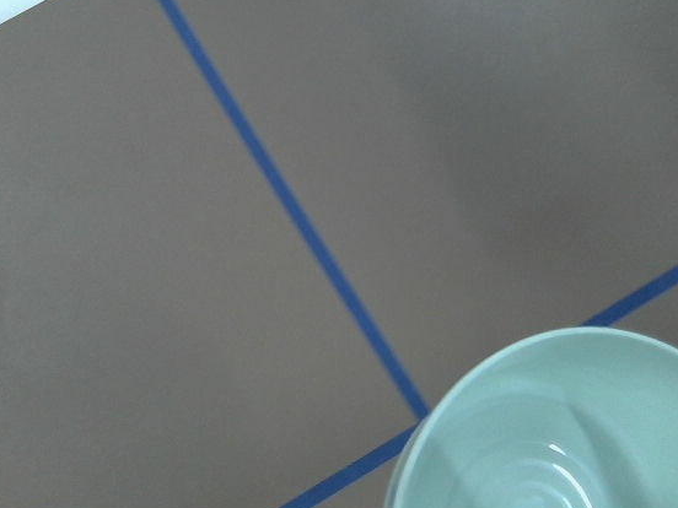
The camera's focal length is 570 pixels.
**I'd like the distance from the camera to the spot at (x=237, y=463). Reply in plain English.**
0.354 m from the camera.

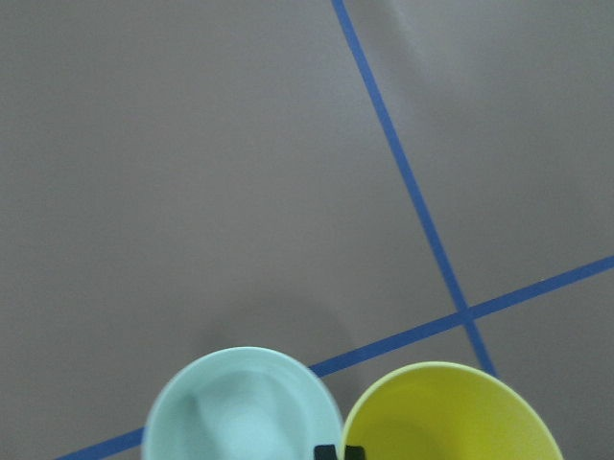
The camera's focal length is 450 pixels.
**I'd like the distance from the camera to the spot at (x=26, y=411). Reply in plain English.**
0.290 m from the camera.

